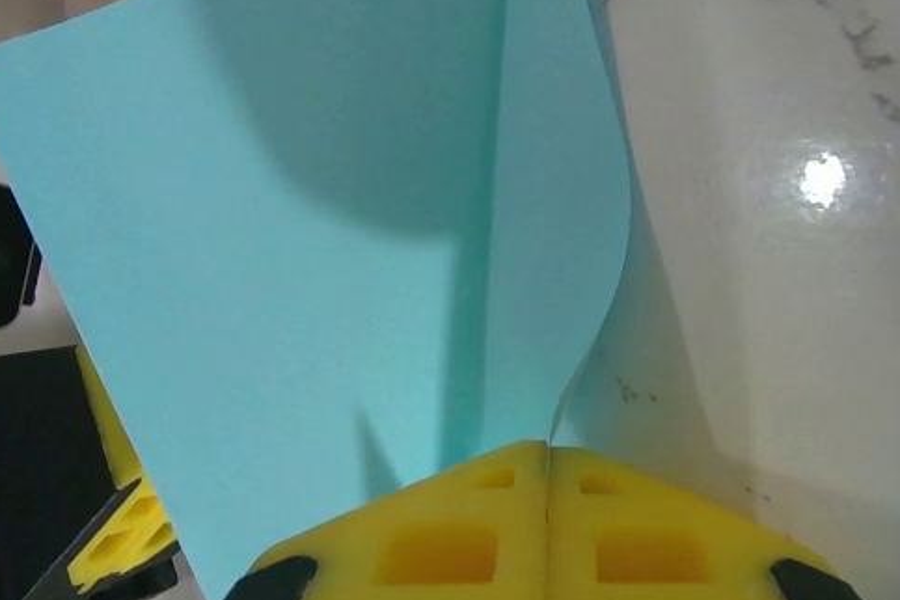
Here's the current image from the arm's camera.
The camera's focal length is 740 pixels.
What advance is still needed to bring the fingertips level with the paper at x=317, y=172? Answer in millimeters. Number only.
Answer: 27
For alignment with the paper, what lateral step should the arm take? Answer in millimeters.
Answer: left: 33
